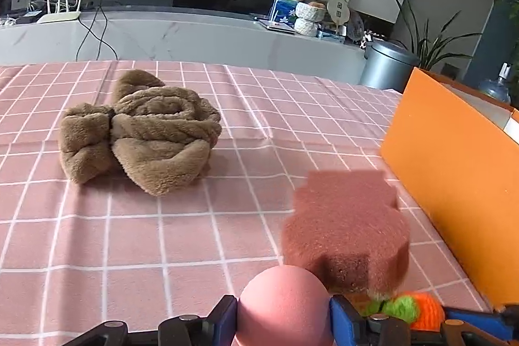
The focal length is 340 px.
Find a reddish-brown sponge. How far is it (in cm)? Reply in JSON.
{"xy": [348, 233], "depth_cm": 18.9}
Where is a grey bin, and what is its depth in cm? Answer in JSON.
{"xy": [389, 65], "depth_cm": 142.0}
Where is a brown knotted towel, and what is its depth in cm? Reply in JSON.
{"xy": [162, 131], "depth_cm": 22.7}
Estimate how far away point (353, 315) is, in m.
0.109
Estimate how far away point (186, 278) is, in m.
0.201
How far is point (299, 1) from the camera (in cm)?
143.9
